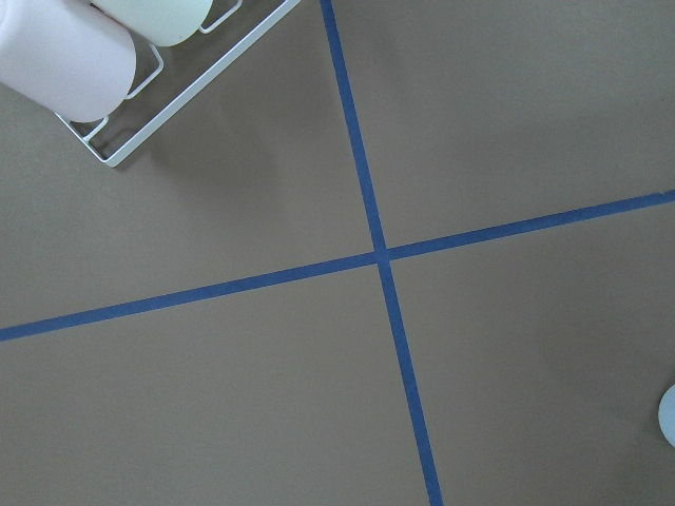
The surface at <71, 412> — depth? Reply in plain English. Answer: Close to 394mm.
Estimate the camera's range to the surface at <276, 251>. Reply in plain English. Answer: It's 404mm away.
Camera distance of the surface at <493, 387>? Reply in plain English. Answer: Estimated at 386mm.
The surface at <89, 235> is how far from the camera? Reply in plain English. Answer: Somewhere near 410mm.
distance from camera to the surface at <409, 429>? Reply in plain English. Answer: Maybe 384mm.
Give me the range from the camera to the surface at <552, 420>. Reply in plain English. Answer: Its depth is about 381mm.
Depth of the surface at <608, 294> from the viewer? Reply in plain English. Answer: I'd estimate 392mm.
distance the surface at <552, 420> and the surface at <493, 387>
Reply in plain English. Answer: I'd say 51mm.
